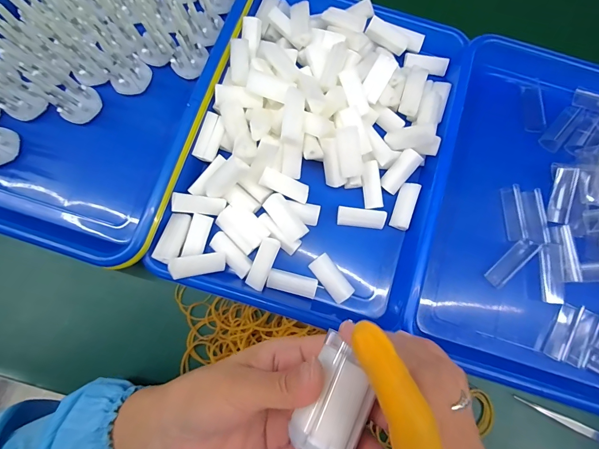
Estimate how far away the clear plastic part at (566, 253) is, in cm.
31.8
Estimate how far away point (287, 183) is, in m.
0.31
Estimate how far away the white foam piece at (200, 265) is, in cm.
29.5
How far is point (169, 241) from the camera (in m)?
0.29
